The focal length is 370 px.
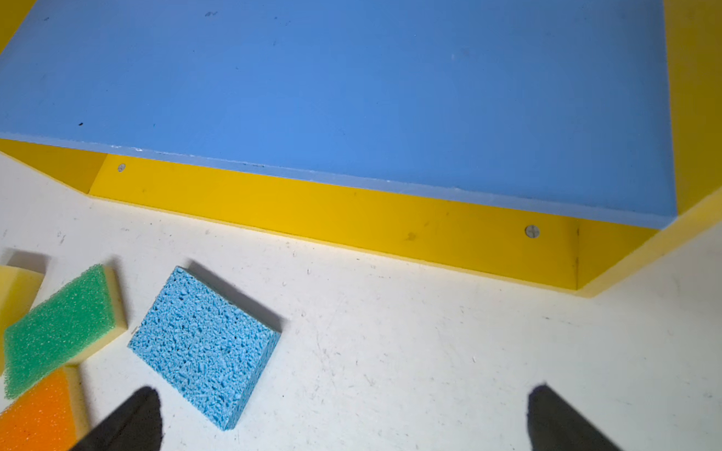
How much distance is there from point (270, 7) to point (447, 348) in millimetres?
260

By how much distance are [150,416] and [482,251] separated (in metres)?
0.245

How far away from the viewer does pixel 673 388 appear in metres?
0.249

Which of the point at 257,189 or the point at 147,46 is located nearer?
the point at 147,46

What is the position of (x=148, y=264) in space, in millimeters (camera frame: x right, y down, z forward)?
(-217, 37, 372)

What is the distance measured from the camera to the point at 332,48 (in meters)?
0.214

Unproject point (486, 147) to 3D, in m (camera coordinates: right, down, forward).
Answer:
(0.058, -0.034, 0.172)

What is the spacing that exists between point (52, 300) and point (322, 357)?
0.916 feet

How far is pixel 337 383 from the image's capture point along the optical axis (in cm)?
29.5

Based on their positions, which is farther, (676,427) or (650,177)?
(676,427)

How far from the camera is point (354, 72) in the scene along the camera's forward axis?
0.670 feet

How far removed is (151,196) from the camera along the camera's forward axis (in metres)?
0.385

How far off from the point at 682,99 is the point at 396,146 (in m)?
0.116

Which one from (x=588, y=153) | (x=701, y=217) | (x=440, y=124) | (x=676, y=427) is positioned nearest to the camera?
(x=701, y=217)

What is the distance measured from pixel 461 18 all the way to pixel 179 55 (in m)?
0.189

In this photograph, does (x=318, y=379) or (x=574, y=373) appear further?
(x=318, y=379)

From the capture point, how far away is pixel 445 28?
0.199 meters

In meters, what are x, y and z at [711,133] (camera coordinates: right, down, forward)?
(0.120, -0.030, 0.130)

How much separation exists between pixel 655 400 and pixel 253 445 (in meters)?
0.276

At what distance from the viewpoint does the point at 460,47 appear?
0.635ft

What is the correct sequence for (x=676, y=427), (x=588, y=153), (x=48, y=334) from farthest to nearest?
(x=48, y=334), (x=676, y=427), (x=588, y=153)

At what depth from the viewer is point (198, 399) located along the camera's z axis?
0.301m

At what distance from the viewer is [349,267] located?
32.2 centimetres
